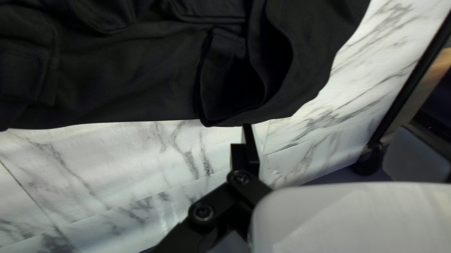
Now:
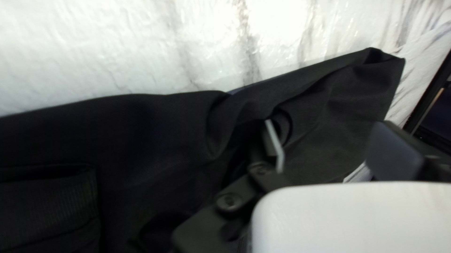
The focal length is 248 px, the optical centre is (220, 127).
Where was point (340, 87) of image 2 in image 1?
out of view
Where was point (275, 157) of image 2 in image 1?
on the gripper
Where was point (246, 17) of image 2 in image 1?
out of view
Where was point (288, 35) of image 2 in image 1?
out of view
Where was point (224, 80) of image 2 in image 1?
out of view
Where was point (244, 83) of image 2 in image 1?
out of view
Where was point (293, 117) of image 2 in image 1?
out of view
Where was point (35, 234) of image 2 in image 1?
out of view
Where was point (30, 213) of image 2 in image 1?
out of view
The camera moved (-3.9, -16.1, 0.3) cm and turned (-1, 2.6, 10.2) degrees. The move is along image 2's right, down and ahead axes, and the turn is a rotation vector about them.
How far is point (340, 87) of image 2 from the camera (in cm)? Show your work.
Same point in image 1: out of view, so can't triangulate
Depth ~ 18.7 cm
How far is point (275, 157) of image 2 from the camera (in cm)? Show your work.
Same point in image 1: it moves with the camera, so can't triangulate
Depth ~ 11.3 cm
